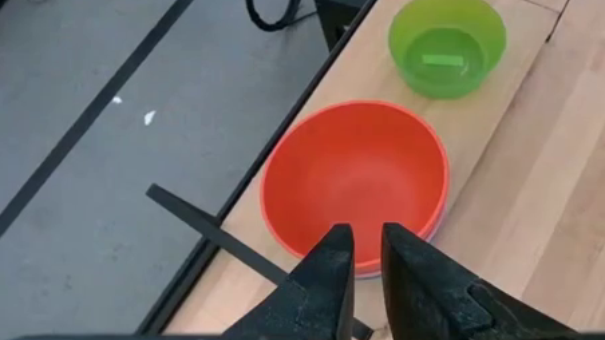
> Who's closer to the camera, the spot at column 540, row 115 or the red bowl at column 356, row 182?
The red bowl at column 356, row 182
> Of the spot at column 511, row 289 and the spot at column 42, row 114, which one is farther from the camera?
The spot at column 42, row 114
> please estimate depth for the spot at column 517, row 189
0.454 m
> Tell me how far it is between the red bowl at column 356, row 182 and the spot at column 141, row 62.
1.589 m
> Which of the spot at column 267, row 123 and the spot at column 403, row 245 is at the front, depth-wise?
The spot at column 403, row 245
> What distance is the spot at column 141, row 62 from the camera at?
1.757 m
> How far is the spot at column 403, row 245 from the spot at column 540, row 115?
0.471 m
